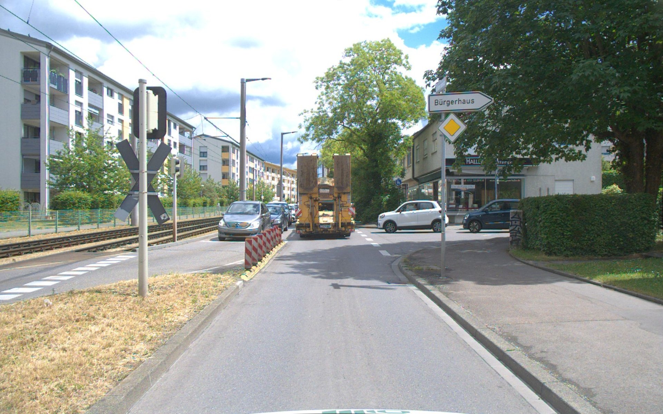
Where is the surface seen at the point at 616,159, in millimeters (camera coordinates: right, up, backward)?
(8255, 1245, -16458)

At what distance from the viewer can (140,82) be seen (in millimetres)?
8479

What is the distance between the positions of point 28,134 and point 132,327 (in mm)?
51352

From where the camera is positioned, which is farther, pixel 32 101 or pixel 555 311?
pixel 32 101

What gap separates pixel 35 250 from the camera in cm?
1923

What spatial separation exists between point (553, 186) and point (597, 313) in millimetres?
29843

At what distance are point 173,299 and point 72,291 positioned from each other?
1.71m

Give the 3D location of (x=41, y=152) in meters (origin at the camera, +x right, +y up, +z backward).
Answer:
(-24.24, 4.00, -45.74)

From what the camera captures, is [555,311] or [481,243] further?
[481,243]

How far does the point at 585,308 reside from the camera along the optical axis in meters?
7.41

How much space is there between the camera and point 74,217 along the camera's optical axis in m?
35.5

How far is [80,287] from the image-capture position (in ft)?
32.1

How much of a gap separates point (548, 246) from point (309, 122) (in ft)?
102

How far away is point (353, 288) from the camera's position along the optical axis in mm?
10175

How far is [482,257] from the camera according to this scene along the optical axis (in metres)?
14.2

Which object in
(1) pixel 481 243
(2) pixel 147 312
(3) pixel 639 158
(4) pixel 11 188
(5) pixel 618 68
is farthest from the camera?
(4) pixel 11 188

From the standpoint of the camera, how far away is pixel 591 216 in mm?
13470

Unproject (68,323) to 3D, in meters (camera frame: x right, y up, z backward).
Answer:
(-3.11, -1.32, -6.45)

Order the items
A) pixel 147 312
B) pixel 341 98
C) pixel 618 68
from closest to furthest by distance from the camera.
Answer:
1. pixel 147 312
2. pixel 618 68
3. pixel 341 98

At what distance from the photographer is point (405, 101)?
37.2m

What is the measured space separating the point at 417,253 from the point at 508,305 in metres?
8.25

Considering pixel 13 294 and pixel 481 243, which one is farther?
pixel 481 243

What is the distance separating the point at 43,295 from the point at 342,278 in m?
5.53
